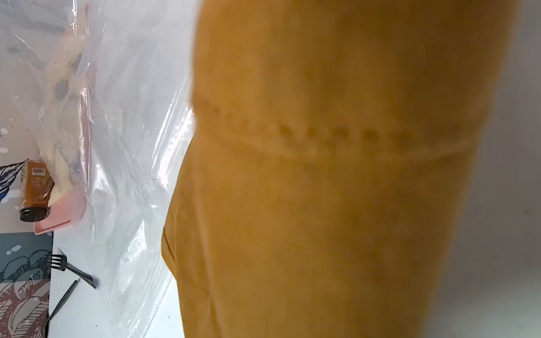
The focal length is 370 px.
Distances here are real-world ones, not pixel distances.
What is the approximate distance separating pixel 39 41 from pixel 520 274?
1.007 meters

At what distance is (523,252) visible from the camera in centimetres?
17.2

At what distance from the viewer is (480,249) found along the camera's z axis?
0.186 metres

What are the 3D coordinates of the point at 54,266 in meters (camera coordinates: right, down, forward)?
(-0.387, 0.161, 0.708)

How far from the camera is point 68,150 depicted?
706mm

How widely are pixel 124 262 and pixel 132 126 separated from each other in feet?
0.546

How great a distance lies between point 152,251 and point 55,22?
723 mm

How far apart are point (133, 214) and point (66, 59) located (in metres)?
0.464

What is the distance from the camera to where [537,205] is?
0.553 ft

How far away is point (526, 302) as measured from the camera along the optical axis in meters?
0.170

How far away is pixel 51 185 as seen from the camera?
0.749 m

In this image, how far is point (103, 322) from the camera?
522 millimetres

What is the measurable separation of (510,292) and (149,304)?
36.6cm

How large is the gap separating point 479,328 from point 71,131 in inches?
27.90

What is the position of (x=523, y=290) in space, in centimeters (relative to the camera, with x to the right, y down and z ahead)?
(11.9, 5.2, 17.2)

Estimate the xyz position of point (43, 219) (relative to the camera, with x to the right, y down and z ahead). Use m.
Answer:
(-0.442, 0.088, 0.763)

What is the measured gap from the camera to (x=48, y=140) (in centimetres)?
79.9

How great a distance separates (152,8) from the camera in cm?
50.3
